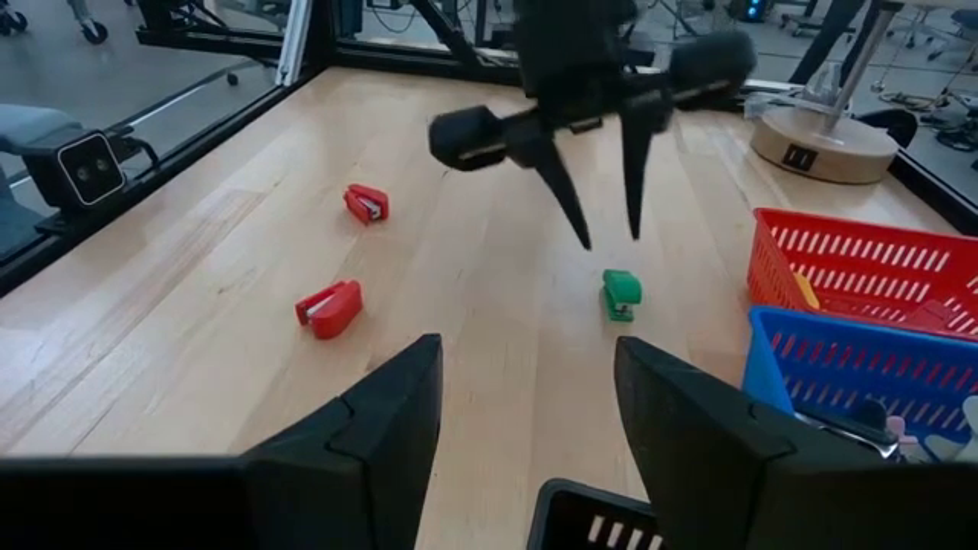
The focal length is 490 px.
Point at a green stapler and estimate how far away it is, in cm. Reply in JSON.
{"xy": [619, 292], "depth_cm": 32.5}
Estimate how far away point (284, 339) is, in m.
0.287
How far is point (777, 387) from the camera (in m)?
0.214
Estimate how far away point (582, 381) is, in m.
0.279
